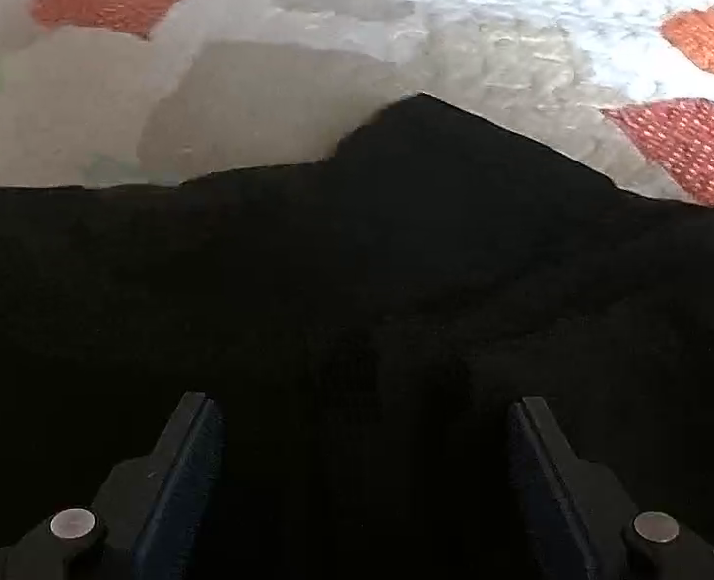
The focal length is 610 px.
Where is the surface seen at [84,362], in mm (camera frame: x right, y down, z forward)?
(-58, 16, 119)

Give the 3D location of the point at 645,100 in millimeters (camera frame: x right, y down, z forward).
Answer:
(135, -87, 251)

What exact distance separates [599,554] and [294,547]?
0.200 feet

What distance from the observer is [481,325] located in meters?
0.142

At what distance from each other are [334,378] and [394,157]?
7.8 cm

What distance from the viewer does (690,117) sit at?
24.9cm

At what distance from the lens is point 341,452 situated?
0.122 m

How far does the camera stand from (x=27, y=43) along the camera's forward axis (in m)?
0.241

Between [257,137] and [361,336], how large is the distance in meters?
0.104

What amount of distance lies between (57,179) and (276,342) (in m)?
0.113

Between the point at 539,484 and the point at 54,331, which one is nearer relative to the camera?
the point at 539,484

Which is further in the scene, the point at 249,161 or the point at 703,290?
the point at 249,161

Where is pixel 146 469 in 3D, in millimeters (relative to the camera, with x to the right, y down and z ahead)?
(-34, 29, 91)

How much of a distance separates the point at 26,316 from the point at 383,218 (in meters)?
0.096

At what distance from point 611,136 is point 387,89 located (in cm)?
9.6

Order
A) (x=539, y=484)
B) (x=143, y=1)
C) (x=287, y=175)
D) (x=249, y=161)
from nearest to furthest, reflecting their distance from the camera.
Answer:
(x=539, y=484)
(x=287, y=175)
(x=249, y=161)
(x=143, y=1)

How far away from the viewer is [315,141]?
0.697 ft

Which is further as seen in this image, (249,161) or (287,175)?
(249,161)

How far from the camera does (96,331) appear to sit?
0.124 metres

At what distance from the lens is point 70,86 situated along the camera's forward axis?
0.732 feet

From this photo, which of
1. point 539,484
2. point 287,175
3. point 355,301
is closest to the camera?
point 539,484

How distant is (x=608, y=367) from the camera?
13.6cm

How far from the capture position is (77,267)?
132 millimetres
